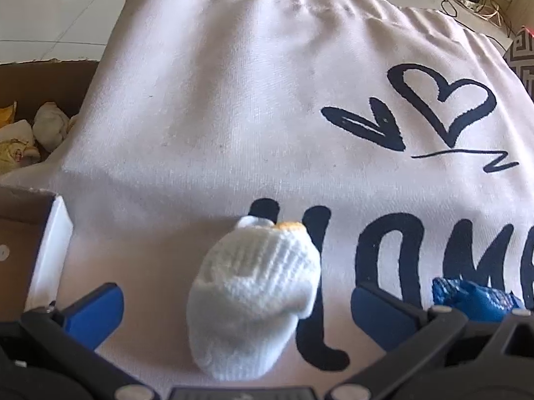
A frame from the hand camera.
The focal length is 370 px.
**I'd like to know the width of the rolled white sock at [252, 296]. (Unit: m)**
0.050

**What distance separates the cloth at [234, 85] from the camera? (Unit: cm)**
22.4

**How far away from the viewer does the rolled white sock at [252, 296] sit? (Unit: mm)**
137

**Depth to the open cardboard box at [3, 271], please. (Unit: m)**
0.165

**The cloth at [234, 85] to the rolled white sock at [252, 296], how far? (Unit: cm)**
14.1

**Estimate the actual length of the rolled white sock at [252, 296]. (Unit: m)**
0.080

